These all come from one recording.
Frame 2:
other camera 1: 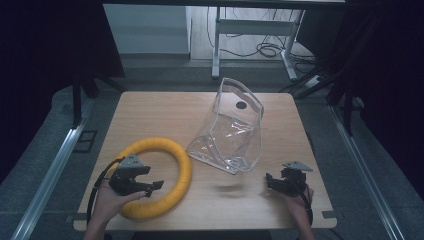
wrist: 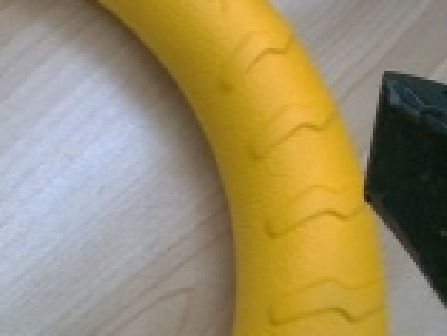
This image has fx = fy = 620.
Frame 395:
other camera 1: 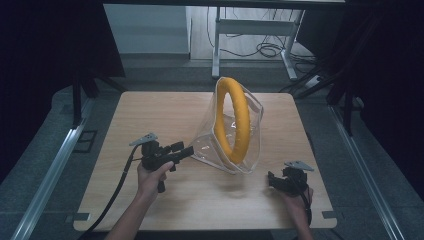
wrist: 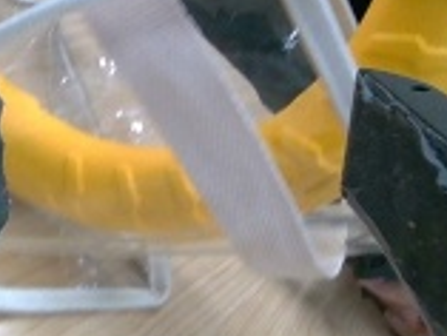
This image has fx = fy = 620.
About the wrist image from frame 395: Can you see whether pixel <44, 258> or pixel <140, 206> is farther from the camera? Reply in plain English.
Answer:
Pixel <44, 258>.
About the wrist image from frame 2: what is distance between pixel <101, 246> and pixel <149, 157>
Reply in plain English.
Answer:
Straight line: 35 mm.
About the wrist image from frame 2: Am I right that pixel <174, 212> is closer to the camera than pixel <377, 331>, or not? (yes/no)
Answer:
no
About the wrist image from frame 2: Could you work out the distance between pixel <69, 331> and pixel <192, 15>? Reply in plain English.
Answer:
Close to 105 mm.
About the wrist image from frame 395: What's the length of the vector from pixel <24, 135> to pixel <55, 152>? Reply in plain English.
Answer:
Best guess: 14 mm.
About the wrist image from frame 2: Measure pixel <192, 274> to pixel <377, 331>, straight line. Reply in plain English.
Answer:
About 60 mm, straight-line.
